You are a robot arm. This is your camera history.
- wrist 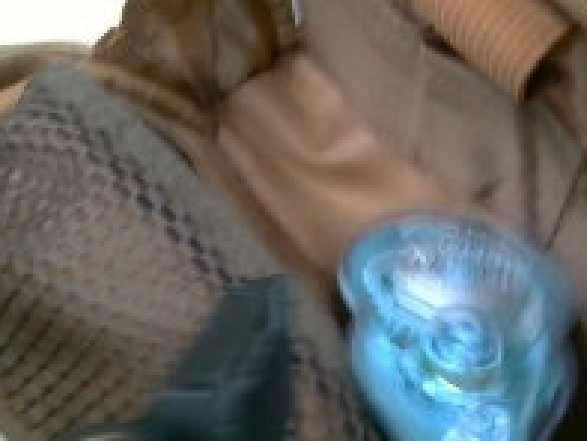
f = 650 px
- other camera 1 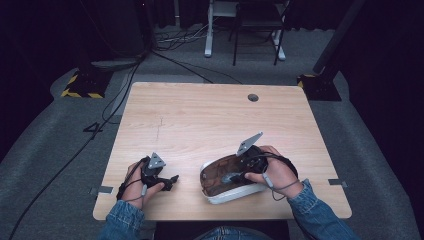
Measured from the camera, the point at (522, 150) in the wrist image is 12.1 cm away.
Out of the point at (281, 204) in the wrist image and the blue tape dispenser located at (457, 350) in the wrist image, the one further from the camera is the point at (281, 204) in the wrist image.
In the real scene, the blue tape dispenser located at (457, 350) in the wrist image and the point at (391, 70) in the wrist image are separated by 6.5 cm, point to point.
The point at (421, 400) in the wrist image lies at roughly 10.7 cm from the camera.
